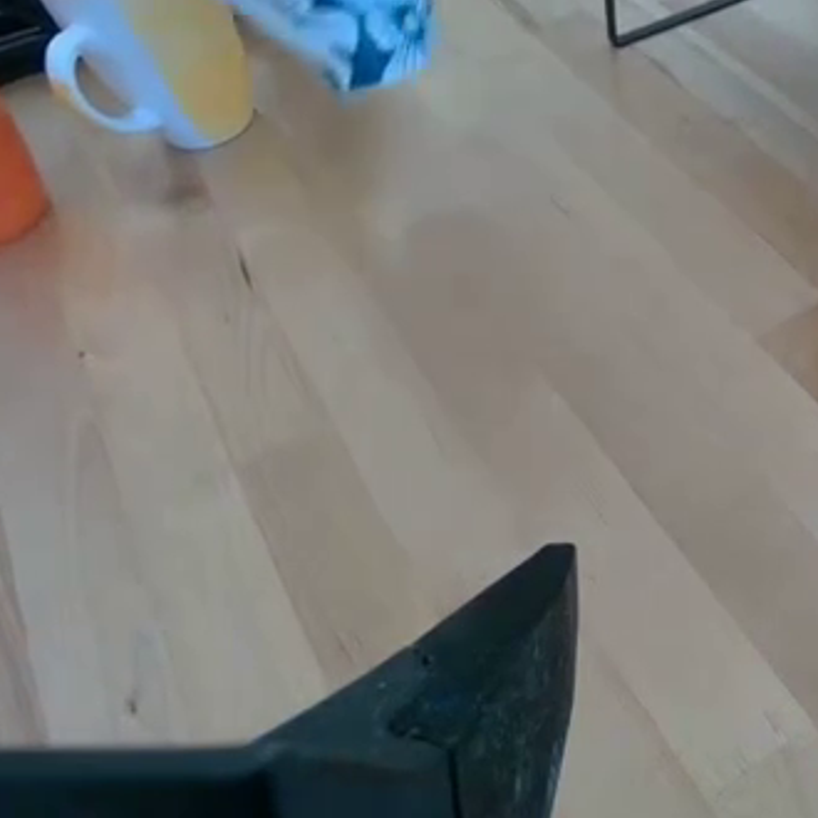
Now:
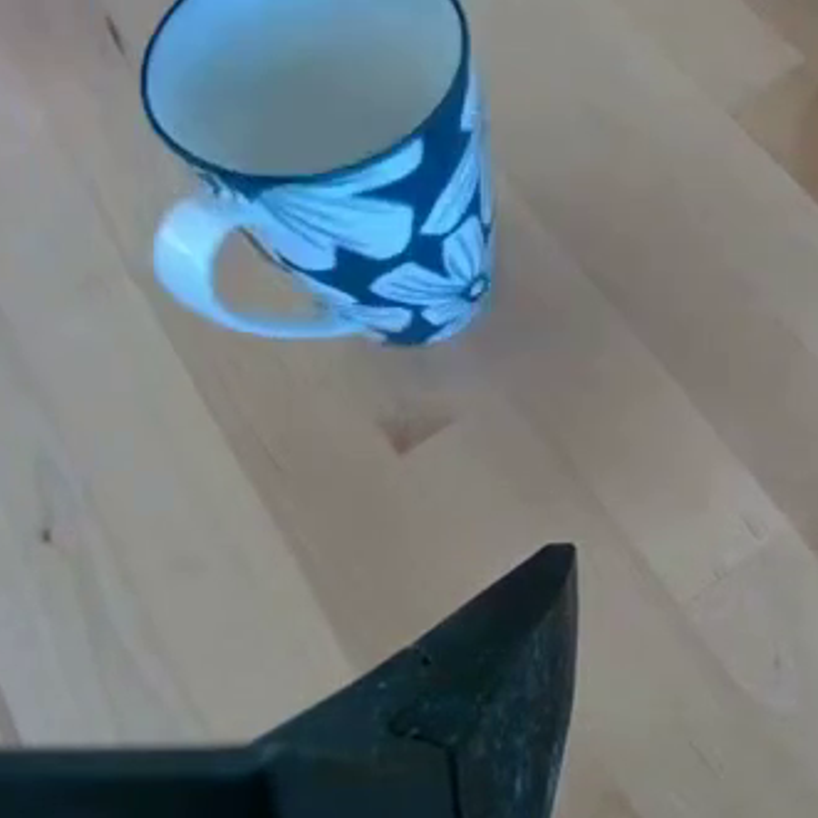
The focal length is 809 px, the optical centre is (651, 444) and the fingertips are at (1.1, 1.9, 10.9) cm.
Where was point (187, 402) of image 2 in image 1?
[268, 584]
